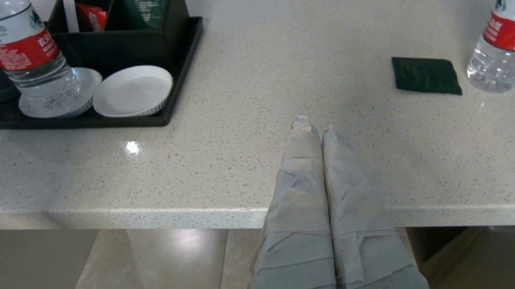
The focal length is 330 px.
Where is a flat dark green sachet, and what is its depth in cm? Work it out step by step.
Position in the image: (426, 75)
Edge pixels: (394, 73), (457, 77)
Size in the image = sqrt((457 - 394)^2 + (77 - 73)^2) = 63 px
True size ≈ 8.4 cm
Depth = focal length * true size / size in the image = 330 * 8.4 / 63 = 44.0 cm
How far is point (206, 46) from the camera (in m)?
0.52
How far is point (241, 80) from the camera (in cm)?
46.3
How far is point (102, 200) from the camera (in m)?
0.35
